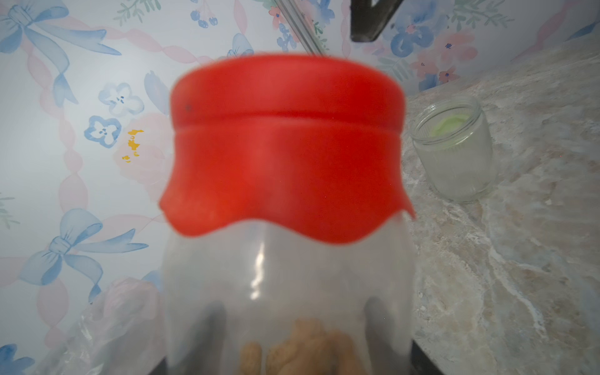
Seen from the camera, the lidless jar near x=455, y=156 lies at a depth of 26 centimetres.
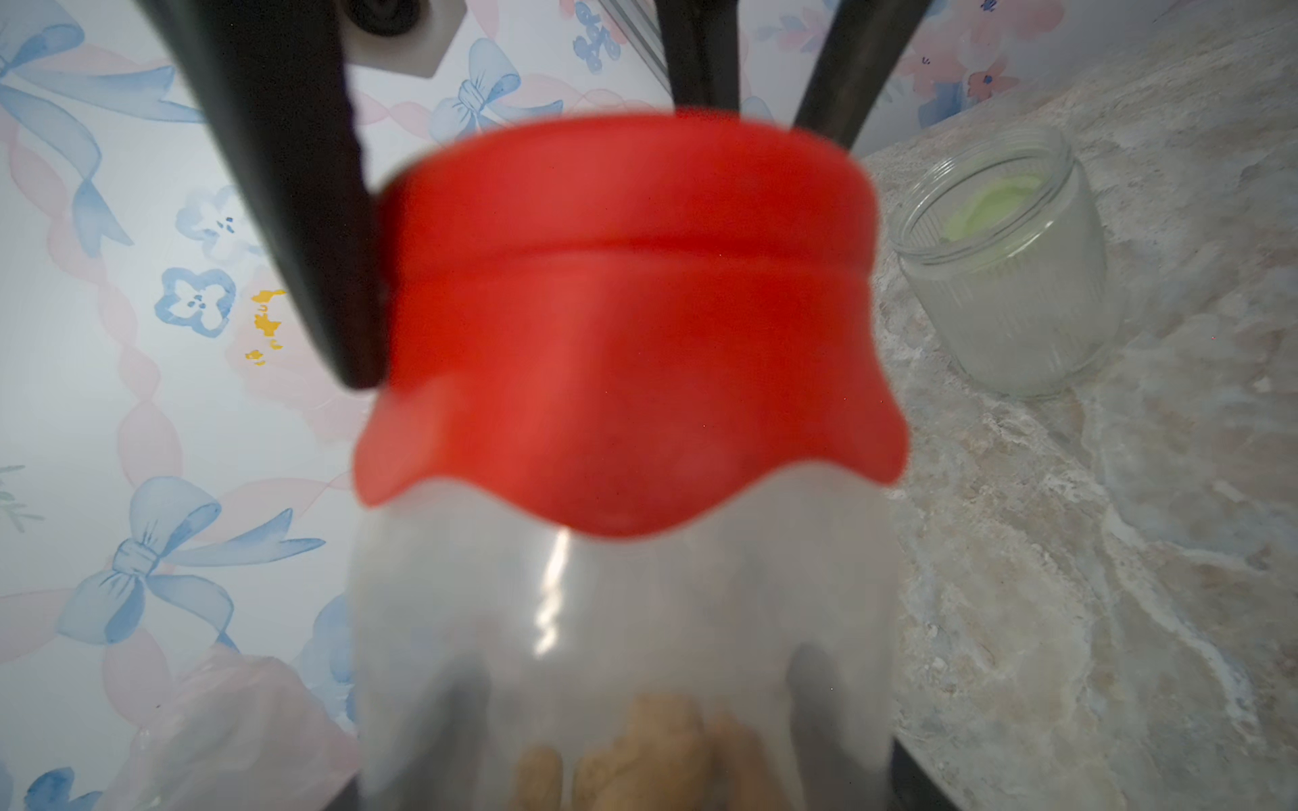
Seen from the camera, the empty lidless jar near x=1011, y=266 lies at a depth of 21 centimetres.
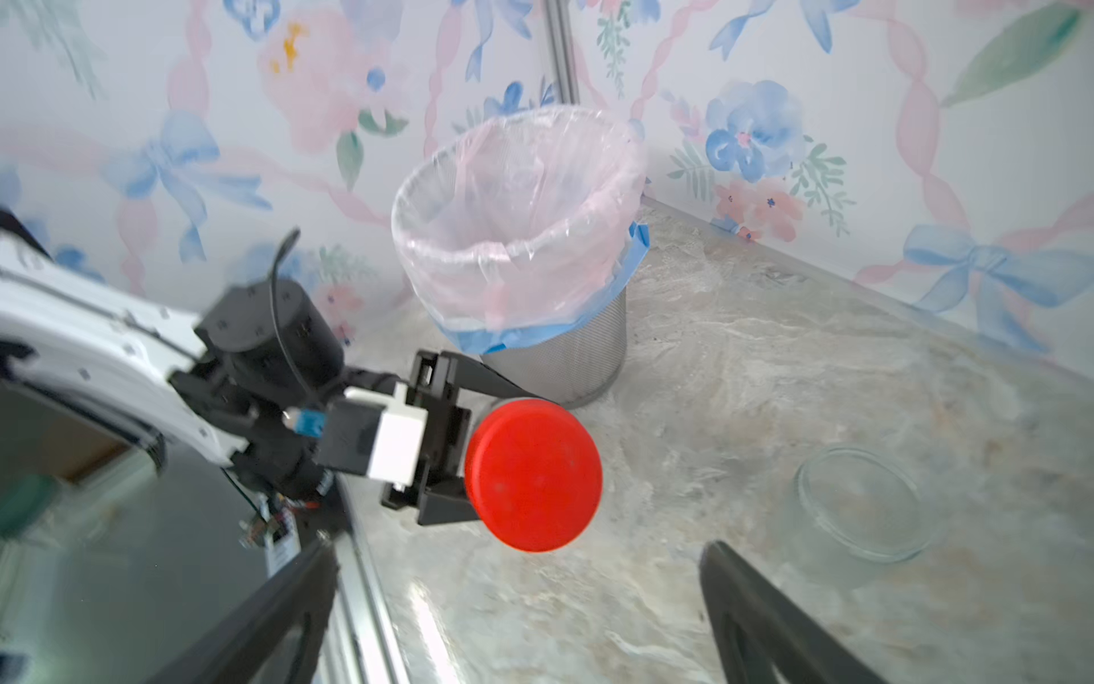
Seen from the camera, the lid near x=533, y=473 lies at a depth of 17 centimetres.
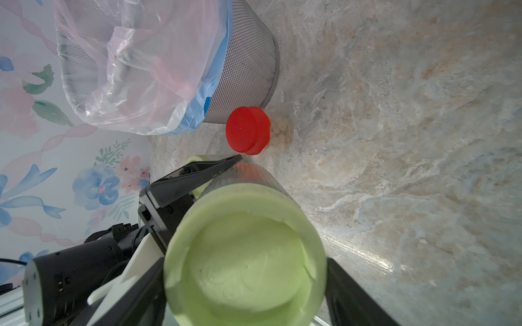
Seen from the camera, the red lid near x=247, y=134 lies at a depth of 27 centimetres.
